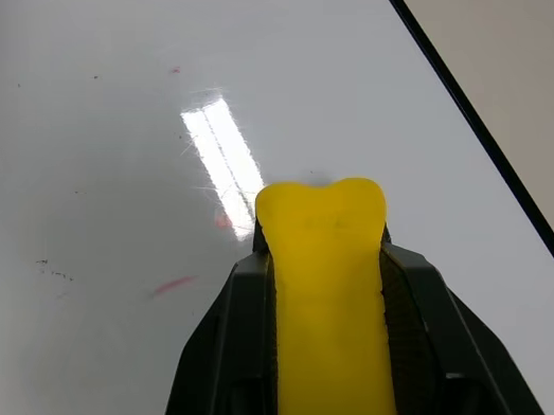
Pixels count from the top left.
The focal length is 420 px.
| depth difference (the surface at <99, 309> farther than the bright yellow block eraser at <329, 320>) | 0.9 inches |
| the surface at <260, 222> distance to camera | 3.8 inches |
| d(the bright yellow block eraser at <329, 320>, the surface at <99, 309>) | 2.4 inches |
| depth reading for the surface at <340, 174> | 4.9 inches |
